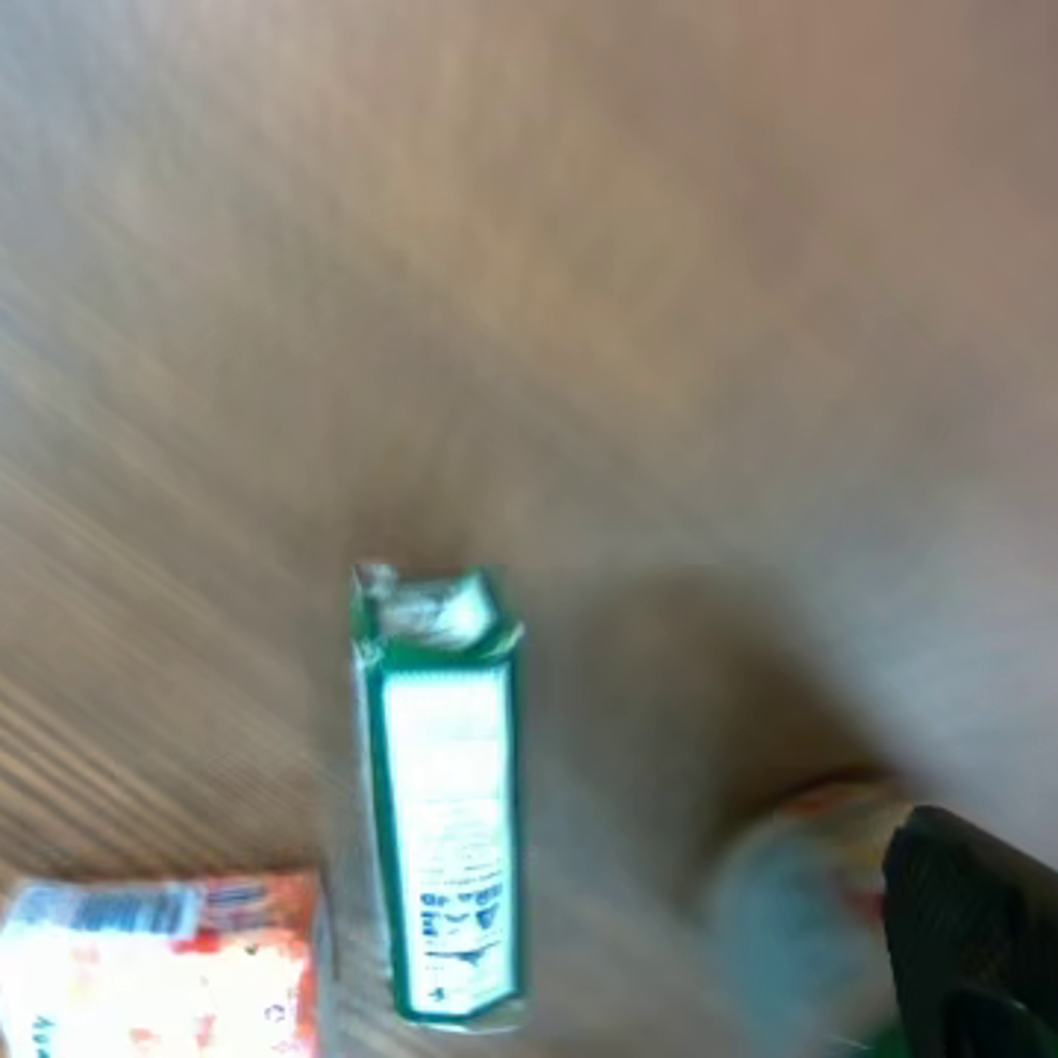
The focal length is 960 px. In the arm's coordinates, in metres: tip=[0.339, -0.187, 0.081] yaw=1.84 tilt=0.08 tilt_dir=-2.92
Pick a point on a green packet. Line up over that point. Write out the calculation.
Green packet: at (433, 627)
Spot straight below the gripper: (396, 534)
Gap right in the picture ≈ 0.007 m
Gap up in the picture ≈ -0.006 m
Picture right, in the arm's axes = (cos(yaw), sin(yaw)) = (cos(1.84), sin(1.84)) = (-0.266, 0.964)
Picture up, in the arm's axes = (-sin(yaw), cos(yaw)) = (-0.964, -0.266)
Move = gap right * picture right + gap up * picture up = 0.007 * (-0.266, 0.964) + (-0.006) * (-0.964, -0.266) = (0.004, 0.008) m
Goal = tip + move = (0.339, -0.187) + (0.004, 0.008) = (0.343, -0.179) m
Distance to move = sqrt(0.004^2 + 0.008^2) = 0.009 m
Lined up already (within 0.02 m)? 0.009 < 0.02, so yes
